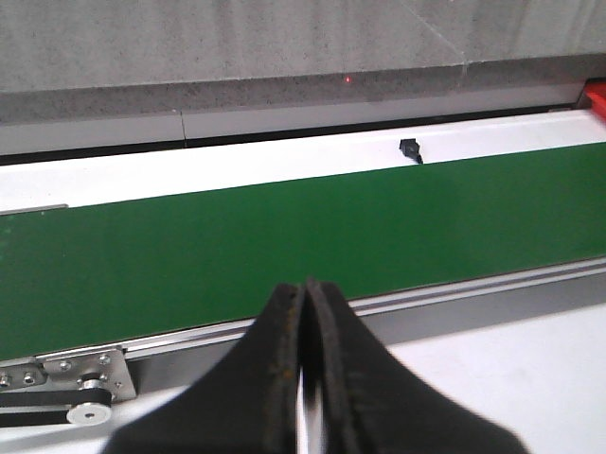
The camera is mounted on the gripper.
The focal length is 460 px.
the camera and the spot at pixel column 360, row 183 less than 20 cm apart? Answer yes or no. no
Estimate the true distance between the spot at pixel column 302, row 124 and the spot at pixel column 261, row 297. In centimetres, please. 33.9 cm
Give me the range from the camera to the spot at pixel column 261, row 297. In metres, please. 0.346 m
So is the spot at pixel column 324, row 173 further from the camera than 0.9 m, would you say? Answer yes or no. no
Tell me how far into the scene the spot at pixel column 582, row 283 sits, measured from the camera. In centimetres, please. 45.7 cm
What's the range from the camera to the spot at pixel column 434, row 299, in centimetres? 36.7 cm
